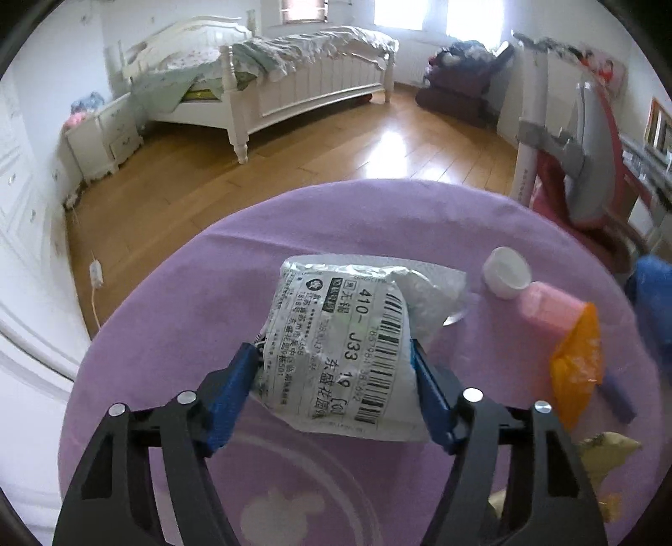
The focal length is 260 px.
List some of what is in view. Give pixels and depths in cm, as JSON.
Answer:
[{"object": "desk", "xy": [378, 219], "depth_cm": 19.4}, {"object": "grey mailer bag", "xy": [348, 349], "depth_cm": 9.7}]

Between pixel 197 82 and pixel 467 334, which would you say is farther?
pixel 197 82

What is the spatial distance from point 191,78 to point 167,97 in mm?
458

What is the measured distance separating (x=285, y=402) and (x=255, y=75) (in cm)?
151.6

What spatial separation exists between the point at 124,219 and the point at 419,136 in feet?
6.907

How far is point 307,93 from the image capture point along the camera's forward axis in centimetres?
143.5

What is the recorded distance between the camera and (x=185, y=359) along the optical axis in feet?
0.419

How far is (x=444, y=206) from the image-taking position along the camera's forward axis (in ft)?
0.683

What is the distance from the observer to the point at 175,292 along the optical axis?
15.1 cm

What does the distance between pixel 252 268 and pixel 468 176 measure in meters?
1.678

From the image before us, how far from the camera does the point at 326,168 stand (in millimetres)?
1323

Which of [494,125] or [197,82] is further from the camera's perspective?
[494,125]

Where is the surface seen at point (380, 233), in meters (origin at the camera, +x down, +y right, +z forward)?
(-0.035, 0.037, 0.186)

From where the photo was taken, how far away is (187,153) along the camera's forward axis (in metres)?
1.506

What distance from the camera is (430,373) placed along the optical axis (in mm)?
86

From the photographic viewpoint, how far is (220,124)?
1226 mm

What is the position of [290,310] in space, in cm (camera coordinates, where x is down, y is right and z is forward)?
(1.3, -1.7, 10.8)
